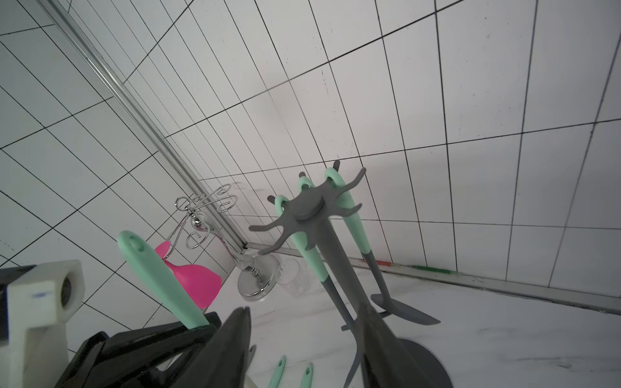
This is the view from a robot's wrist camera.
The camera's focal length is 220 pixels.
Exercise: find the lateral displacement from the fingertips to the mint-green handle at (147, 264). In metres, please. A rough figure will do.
0.12m left, more or less.

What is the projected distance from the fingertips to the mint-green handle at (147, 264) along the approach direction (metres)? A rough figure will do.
Looks like 0.06m.

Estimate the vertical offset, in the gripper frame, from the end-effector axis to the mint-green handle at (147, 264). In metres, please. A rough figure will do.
You'd move 0.03m down.

